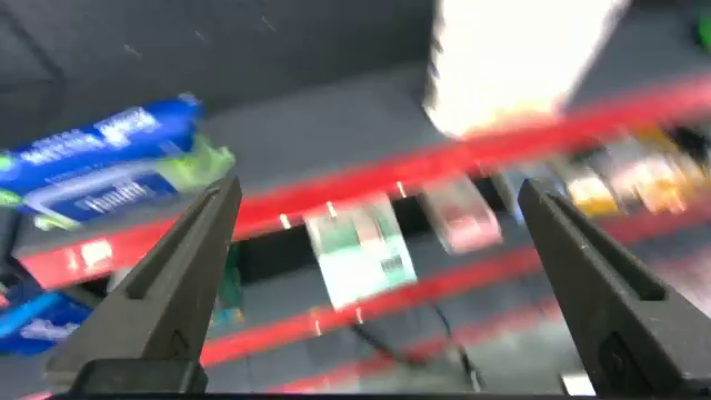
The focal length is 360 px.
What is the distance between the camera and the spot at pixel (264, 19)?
49.0 centimetres
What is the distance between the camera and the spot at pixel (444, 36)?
32.0 centimetres
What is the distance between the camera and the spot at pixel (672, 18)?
49.7 centimetres
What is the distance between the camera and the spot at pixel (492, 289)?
104.3 centimetres
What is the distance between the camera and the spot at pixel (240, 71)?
47.2 centimetres
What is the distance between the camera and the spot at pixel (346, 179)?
37.3 centimetres
